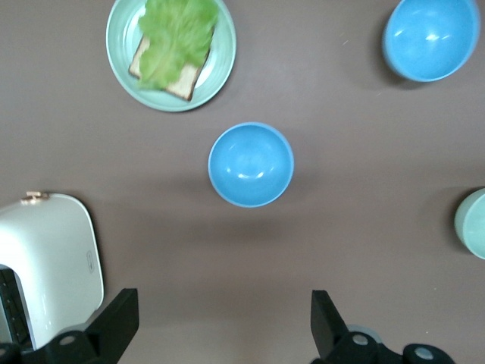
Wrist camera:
how much sideways and how much vertical for the gripper to target the blue bowl at (251, 163)
(Unit: centimetres)
right by 2.2, up by 6.9
